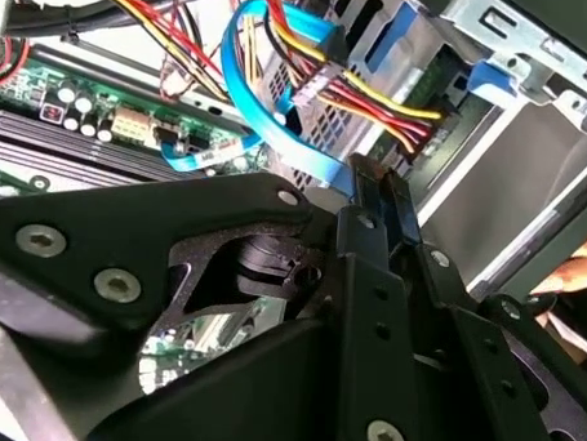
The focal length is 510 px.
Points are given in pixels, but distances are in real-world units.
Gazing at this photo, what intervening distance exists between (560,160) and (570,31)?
88mm

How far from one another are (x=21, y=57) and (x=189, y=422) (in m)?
0.257

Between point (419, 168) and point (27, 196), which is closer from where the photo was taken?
point (27, 196)

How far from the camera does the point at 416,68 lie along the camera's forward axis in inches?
6.79

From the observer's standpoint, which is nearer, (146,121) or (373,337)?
(373,337)

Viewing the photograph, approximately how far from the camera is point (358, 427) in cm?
6.4

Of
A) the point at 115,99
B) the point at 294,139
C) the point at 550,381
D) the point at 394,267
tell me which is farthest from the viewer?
the point at 115,99

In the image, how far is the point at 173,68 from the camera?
0.297 m

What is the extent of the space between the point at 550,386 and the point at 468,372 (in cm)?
3.0

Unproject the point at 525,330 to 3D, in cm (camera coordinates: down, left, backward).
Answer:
(2.5, -5.3, -11.2)

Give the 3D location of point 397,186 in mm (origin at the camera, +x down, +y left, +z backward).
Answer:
(-10, -31, -149)

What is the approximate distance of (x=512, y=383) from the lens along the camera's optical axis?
0.084 metres

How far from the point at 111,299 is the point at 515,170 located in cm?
22.3

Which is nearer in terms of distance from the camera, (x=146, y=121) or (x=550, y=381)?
(x=550, y=381)

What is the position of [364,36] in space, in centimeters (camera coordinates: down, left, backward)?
(-7.8, -3.0, -21.5)

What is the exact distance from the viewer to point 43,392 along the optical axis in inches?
2.66

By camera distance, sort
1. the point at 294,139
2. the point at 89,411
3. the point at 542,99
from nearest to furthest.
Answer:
the point at 89,411 < the point at 294,139 < the point at 542,99

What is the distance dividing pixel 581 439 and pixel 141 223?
0.091m

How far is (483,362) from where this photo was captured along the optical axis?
85 millimetres

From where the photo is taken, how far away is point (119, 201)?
0.088 meters

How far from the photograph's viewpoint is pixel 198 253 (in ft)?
0.312

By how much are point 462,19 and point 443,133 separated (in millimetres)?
42

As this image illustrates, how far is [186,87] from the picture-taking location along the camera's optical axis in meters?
0.300
